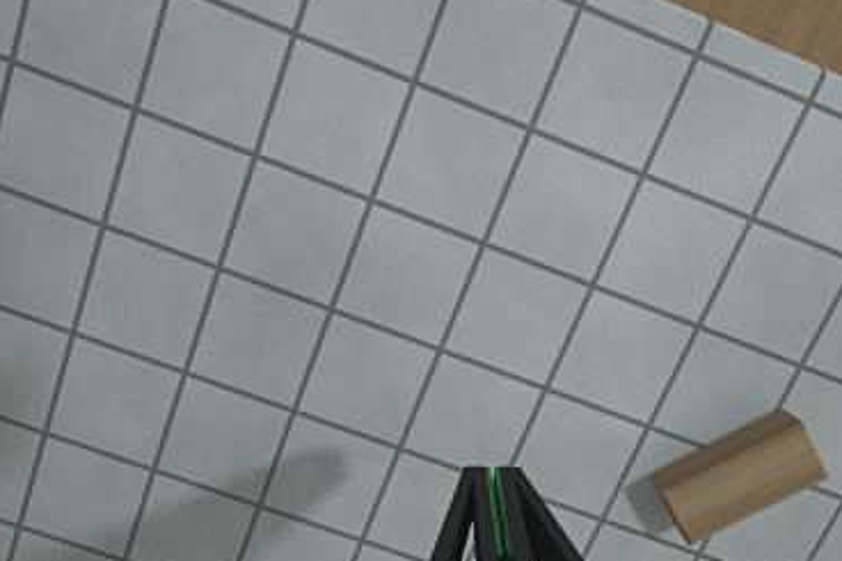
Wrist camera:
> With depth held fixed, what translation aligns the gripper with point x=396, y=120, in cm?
2.3 cm left, 7.6 cm up
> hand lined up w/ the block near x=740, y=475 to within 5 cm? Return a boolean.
false
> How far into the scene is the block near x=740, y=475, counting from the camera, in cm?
approximately 14.0 cm
